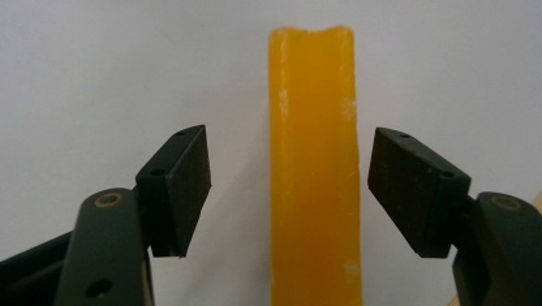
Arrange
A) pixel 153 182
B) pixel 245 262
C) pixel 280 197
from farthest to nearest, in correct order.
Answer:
pixel 245 262 → pixel 280 197 → pixel 153 182

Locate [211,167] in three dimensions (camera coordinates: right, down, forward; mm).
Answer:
(-33, 8, 160)

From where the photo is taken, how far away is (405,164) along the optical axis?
3.44 inches

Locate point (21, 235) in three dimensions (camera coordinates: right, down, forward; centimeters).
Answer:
(-13.8, 4.5, 15.5)

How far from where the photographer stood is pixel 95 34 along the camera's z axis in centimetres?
16.7

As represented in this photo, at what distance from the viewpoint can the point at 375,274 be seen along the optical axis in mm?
153

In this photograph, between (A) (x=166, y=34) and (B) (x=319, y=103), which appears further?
(A) (x=166, y=34)

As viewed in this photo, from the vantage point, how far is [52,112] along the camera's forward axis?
0.16m

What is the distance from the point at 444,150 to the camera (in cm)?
16.1

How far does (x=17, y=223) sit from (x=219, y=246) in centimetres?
11.3

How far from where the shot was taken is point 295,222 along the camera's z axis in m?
0.09

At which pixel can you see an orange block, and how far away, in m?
(314, 180), 0.093 m

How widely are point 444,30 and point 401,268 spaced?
0.461ft

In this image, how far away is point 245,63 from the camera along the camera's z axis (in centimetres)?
16.5

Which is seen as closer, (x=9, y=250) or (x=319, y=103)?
(x=319, y=103)

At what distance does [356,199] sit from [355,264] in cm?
2.1

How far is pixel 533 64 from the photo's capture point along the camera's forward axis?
6.51 inches

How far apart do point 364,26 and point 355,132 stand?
0.10 metres
